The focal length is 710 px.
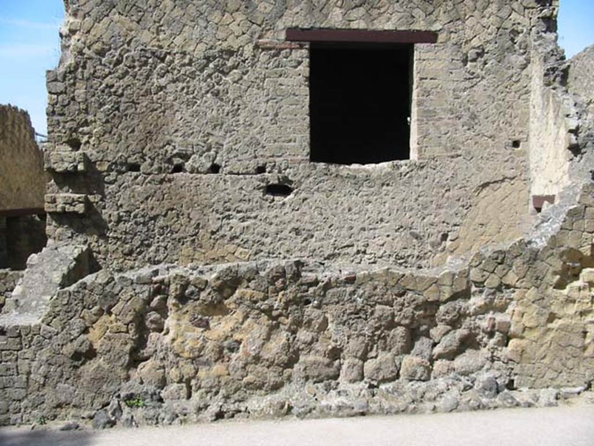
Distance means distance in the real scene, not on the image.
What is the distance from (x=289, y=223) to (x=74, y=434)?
3.86m

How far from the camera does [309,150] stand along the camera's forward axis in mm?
8500

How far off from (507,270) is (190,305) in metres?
2.61

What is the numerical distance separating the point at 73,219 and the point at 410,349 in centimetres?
437

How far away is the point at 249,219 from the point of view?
8.42 m

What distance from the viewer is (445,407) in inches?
220

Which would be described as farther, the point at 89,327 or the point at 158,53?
the point at 158,53

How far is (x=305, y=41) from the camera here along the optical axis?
27.7 feet

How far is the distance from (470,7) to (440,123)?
142 cm

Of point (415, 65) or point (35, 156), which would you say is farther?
point (35, 156)

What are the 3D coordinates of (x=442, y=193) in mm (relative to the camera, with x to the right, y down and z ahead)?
(1766, -362, 8633)

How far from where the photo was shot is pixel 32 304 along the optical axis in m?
6.82

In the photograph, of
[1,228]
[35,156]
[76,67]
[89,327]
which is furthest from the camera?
[35,156]

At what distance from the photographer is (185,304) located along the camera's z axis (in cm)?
574

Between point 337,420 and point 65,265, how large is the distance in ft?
12.2

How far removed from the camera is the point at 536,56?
8.53 m

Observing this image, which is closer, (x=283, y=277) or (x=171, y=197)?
(x=283, y=277)

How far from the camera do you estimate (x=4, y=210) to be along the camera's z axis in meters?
13.6

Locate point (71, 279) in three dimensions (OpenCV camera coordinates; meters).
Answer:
(-2.41, 0.60, 7.62)

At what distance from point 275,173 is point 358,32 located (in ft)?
6.43

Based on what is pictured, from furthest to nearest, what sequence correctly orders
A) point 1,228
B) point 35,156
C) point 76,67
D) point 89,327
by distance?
point 35,156, point 1,228, point 76,67, point 89,327

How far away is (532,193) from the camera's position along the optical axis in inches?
341

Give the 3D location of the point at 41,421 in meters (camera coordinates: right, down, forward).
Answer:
(-1.98, 1.54, 5.53)
